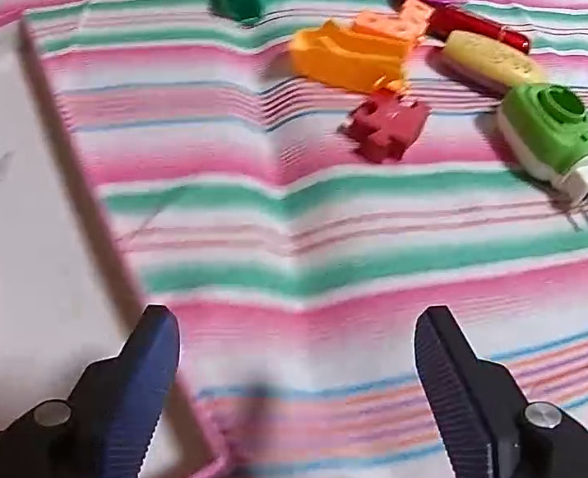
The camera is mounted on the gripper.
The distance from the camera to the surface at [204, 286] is 207 millimetres.
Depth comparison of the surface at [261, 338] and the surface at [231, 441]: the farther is the surface at [261, 338].
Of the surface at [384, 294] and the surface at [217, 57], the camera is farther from the surface at [217, 57].
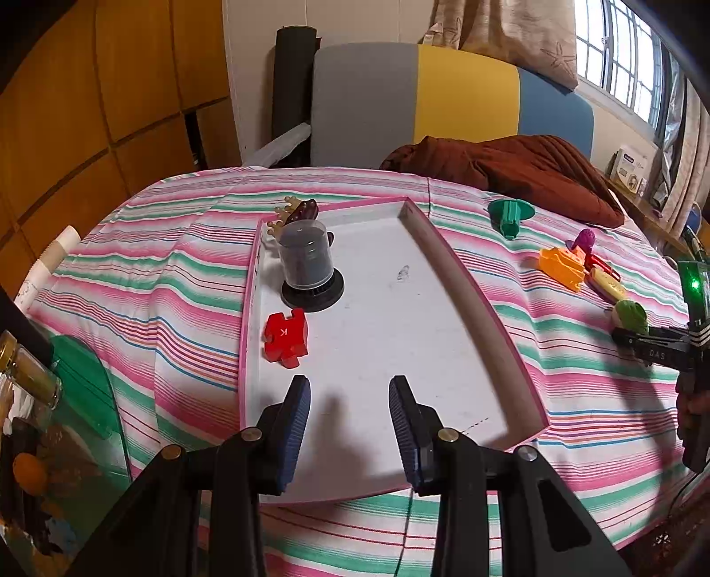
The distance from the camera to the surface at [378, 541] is 118 millimetres.
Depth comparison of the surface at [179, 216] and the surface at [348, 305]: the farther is the surface at [179, 216].
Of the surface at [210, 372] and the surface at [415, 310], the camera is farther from the surface at [415, 310].
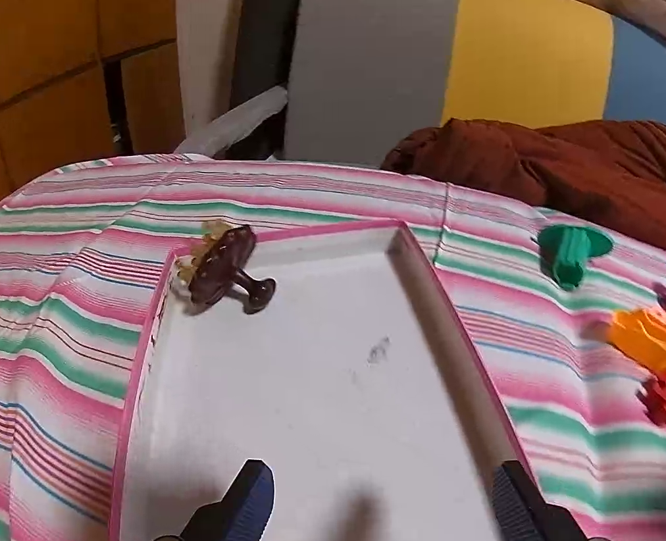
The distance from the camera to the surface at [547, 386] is 219 millimetres.
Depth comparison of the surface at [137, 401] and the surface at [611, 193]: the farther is the surface at [611, 193].
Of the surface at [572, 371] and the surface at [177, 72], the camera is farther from the surface at [177, 72].
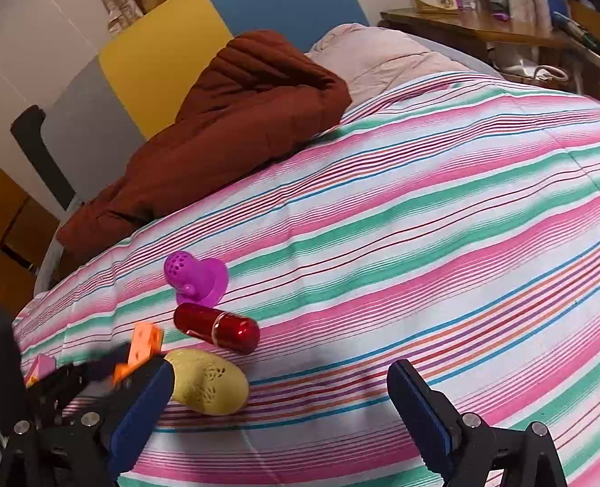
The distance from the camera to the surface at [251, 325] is 172 millimetres.
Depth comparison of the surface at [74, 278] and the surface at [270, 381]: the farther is the surface at [74, 278].
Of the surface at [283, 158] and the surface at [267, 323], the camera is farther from the surface at [283, 158].
